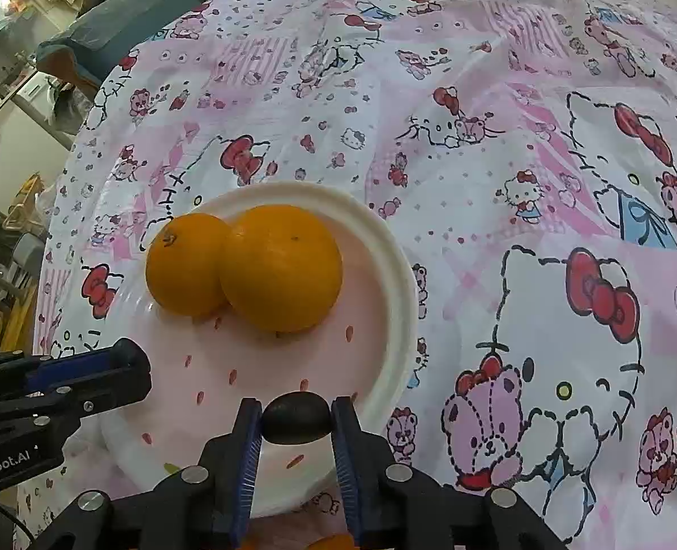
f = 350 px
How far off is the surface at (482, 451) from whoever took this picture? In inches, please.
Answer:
Estimated at 5 in.
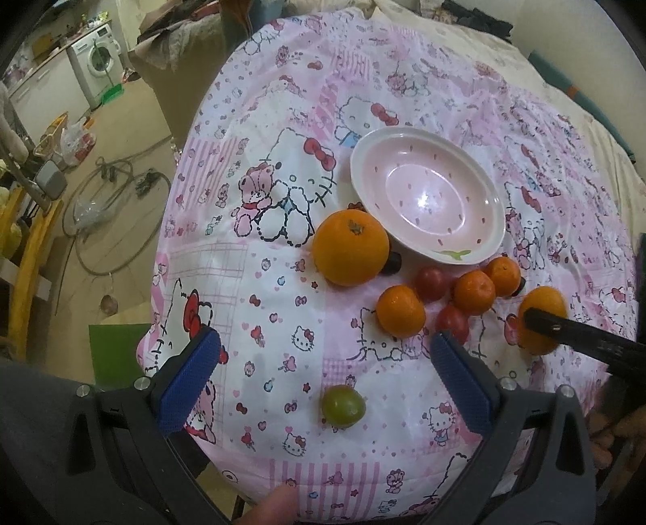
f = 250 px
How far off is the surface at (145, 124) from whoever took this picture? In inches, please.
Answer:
Estimated at 40 in.
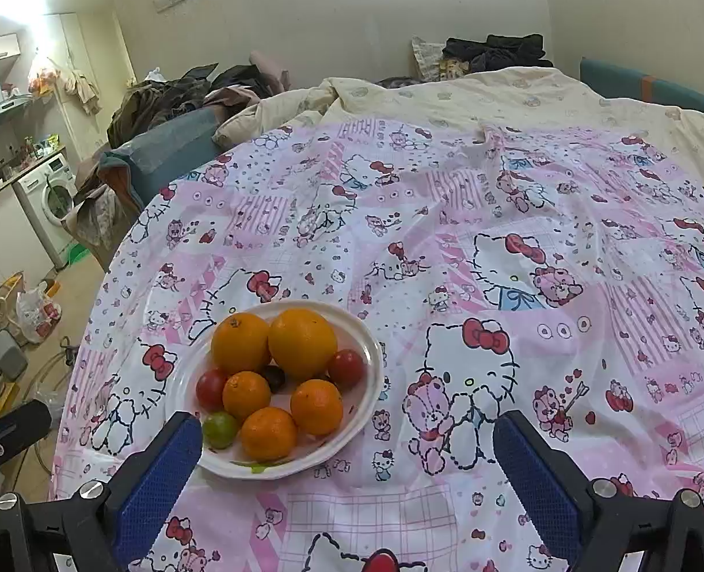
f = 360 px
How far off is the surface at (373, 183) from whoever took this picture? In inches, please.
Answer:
Estimated at 23 in.
